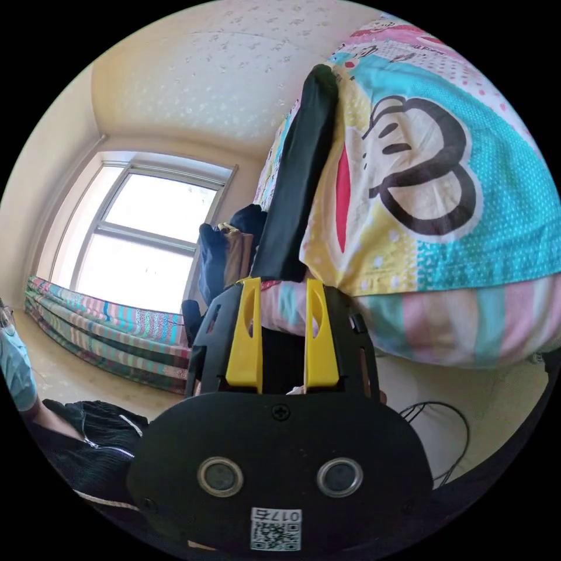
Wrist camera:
### How far back from the lens is the point at x=240, y=274 (mm)? Leave out the unit.
595

### Range to the point at x=326, y=244 (mm)? Leave out the unit.
190

### In terms of distance to the camera, which is greater: the point at x=352, y=166 or the point at x=219, y=162?
point at x=219, y=162

